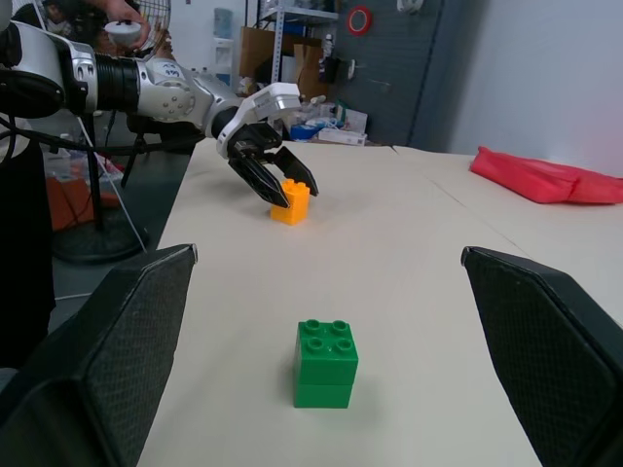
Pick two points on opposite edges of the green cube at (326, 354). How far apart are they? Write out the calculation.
Real size ≈ 4.6 cm
Opposite edges: (325, 408), (327, 322)
Size in the image = sqrt((327 - 325)^2 + (408 - 322)^2) = 86 px
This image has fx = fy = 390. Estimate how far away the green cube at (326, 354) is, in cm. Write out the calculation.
Depth = focal length * real size / size in the image = 390 * 4.6 / 86 = 20.9 cm
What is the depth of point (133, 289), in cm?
6.8
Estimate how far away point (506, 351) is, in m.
0.080
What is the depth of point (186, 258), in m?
0.096
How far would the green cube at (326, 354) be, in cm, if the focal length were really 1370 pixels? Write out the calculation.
Depth = focal length * real size / size in the image = 1370 * 4.6 / 86 = 73.3 cm
